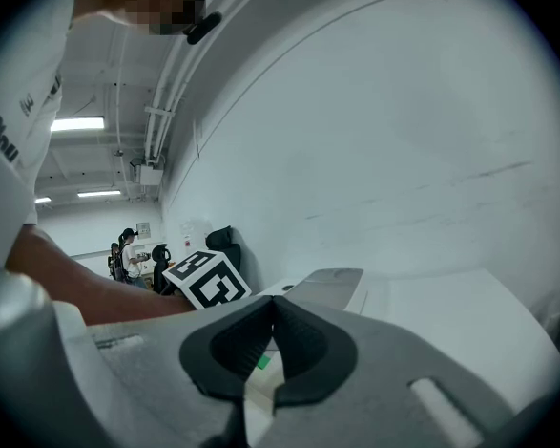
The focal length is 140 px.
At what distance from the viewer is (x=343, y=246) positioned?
1.944 feet

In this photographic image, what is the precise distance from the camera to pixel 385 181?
1.513 feet

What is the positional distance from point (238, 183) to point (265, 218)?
37.5 cm

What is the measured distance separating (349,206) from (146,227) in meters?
5.974

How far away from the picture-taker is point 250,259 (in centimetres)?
103.5

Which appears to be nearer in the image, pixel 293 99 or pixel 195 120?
pixel 293 99

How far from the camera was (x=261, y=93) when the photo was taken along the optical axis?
79.3cm

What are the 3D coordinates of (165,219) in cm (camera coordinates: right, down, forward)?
(-342.3, -14.0, 359.8)

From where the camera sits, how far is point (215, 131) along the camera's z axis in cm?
122.4

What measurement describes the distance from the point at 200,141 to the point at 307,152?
1504mm

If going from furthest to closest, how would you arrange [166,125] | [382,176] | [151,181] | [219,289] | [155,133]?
[151,181] > [155,133] > [166,125] > [382,176] > [219,289]

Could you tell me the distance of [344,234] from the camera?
58.7cm

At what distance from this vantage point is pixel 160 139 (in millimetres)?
1665

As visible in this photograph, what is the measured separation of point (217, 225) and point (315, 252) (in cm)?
100.1

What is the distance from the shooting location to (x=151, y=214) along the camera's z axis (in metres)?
4.075

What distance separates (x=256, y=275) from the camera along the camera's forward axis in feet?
3.327

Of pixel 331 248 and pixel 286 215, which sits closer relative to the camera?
pixel 331 248

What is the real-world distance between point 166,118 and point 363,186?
2.401m

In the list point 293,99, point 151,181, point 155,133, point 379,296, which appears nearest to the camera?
point 379,296

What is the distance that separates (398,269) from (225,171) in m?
1.303

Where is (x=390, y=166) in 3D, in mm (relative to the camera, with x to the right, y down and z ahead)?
(412, -211, 441)

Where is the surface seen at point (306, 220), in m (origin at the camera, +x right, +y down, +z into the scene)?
(0.132, -0.019, 0.703)

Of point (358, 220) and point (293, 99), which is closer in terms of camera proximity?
point (358, 220)
